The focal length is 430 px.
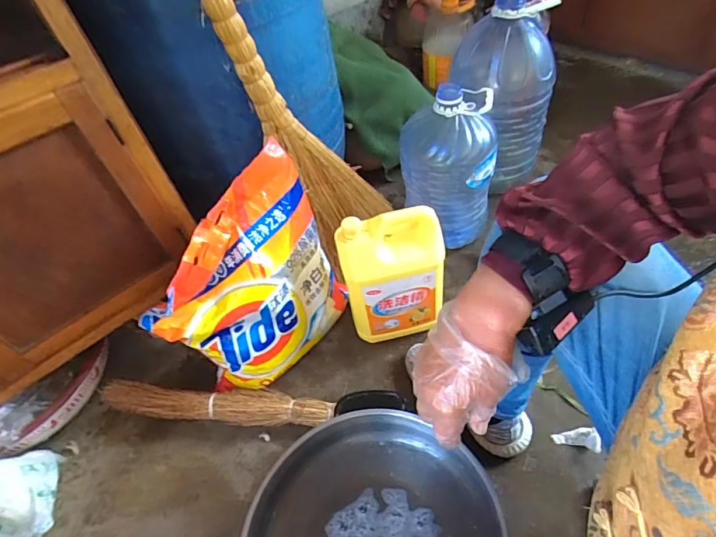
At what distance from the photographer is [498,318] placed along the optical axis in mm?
342

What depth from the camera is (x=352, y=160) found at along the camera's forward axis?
1119 mm

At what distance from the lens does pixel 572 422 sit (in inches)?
27.71

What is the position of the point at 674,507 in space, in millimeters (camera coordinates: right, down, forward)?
(163, 123, 210)

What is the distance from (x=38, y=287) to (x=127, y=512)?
1.240ft

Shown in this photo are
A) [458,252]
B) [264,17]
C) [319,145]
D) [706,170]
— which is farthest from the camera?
[458,252]

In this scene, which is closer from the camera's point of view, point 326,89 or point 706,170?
point 706,170

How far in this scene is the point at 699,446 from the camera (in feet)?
0.66

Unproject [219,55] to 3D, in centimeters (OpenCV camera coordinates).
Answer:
(-20.6, -31.9, 66.9)

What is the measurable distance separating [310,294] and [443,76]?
2.885ft

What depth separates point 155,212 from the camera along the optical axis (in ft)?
2.28

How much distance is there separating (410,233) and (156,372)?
57.8 centimetres

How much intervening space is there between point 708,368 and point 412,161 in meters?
0.70

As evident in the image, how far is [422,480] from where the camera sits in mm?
606

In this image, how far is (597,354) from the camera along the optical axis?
1.374ft

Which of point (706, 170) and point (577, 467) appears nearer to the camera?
point (706, 170)

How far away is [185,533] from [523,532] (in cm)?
51.8

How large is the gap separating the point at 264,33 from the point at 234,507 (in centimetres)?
75.1

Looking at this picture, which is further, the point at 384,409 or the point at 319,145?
the point at 319,145

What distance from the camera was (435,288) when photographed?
29.58 inches

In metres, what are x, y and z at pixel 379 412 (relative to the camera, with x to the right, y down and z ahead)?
(0.030, 0.199, 0.598)

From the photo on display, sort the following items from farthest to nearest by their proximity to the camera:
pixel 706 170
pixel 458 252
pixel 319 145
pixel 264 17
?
1. pixel 458 252
2. pixel 319 145
3. pixel 264 17
4. pixel 706 170

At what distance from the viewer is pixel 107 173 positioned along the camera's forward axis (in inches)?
24.61
